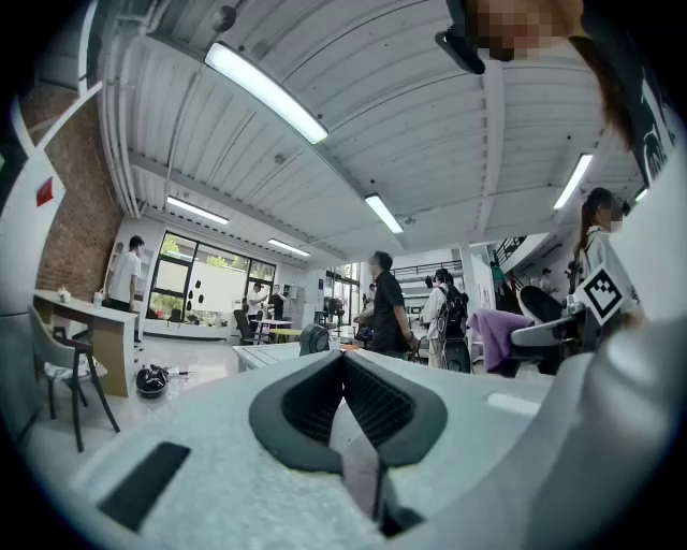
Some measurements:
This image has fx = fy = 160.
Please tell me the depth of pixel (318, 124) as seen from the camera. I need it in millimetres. 1108 millimetres
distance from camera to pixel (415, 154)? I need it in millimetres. 1673 millimetres
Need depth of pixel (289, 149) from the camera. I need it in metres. 1.707 metres
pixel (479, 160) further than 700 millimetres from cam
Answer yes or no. yes
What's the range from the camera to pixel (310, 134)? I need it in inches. 47.5 inches
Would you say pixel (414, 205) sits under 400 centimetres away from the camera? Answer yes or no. yes
